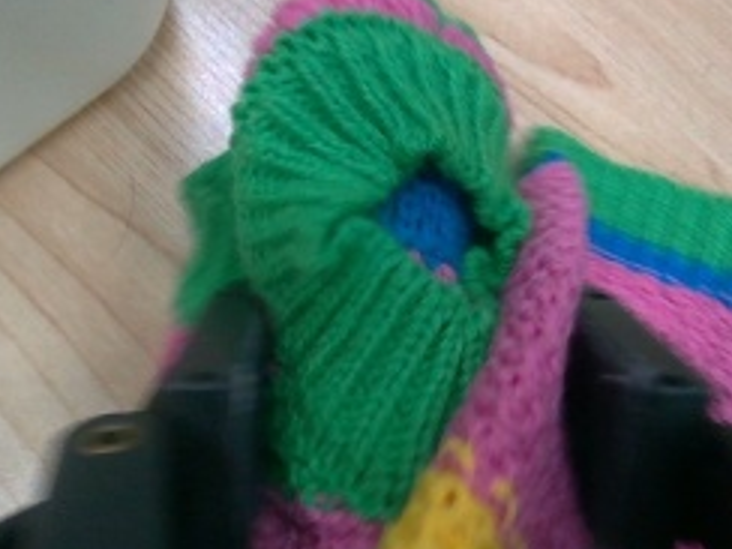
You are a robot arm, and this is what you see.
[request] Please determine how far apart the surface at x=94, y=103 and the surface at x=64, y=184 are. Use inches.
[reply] Looks like 0.7in.
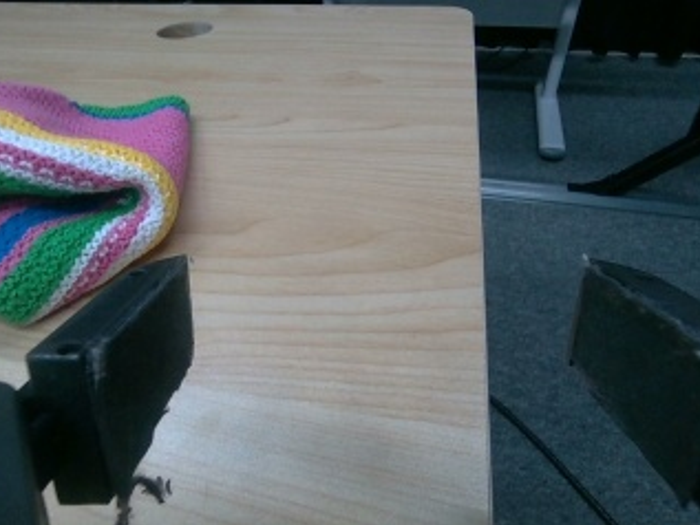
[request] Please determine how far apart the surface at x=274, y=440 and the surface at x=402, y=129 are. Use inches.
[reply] Looks like 7.6in.
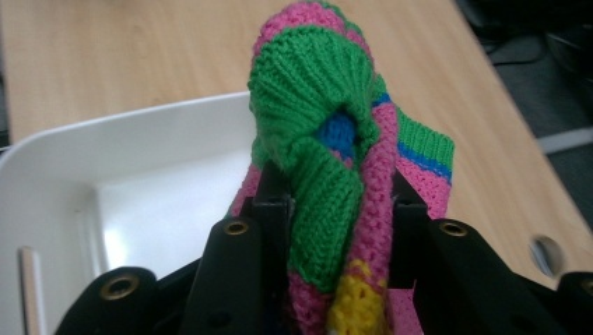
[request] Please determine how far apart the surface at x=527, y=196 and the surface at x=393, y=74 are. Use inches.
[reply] Looks like 9.3in.
